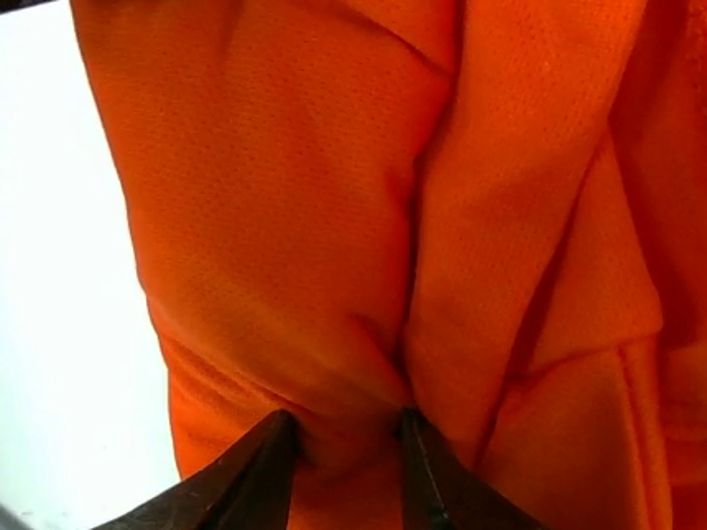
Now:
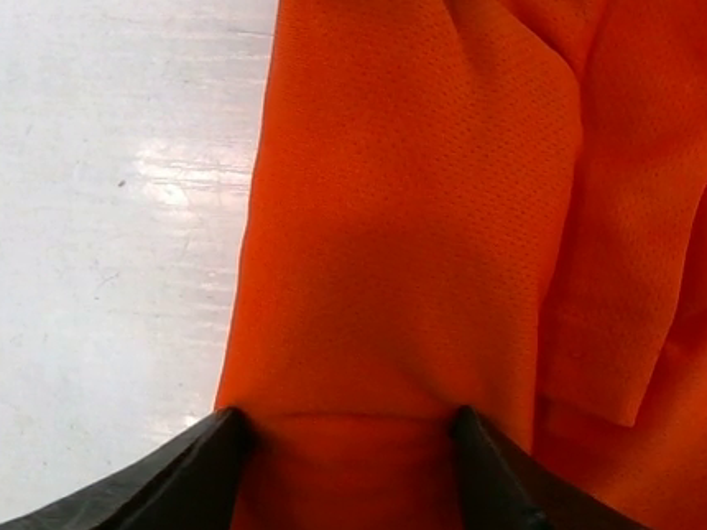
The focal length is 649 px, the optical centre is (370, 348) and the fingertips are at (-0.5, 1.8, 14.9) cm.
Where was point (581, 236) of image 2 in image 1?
[416, 254]
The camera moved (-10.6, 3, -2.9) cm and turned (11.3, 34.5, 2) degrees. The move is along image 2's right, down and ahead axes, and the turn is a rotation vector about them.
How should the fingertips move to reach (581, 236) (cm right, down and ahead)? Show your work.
Match in image 1: (416, 254)
Lens distortion: small
Corrected for the turn = (416, 254) rotated by (-11.3, -34.5, -2) degrees = (-13, 388)
Disparity in x = -13 - 581 = -594 px
Pixels from centre = -13 - 370 = -383 px
Depth = (focal length * move right - pixels from centre * move ahead) / disparity = (649 * (-10.6) - (-383) * (-2.9)) / (-594) = (-6879.4 - 1110.7) / (-594) = -7990.1 / (-594) = 13.5 cm
Right of the camera = (x - centre x) * depth / focal length = (581 - 370) * 13.5 / 649 = 4.4 cm
Down from the camera = (y - centre y) * depth / focal length = (236 - 348) * 13.5 / 649 = -2.3 cm
From the fingertips = (right, down, depth) - fingertips = (4.4, -2.3, 13.5) - (-0.5, 1.8, 14.9) = (4.9, -4.1, -1.4) cm
Would the fingertips close on that exact spot? no
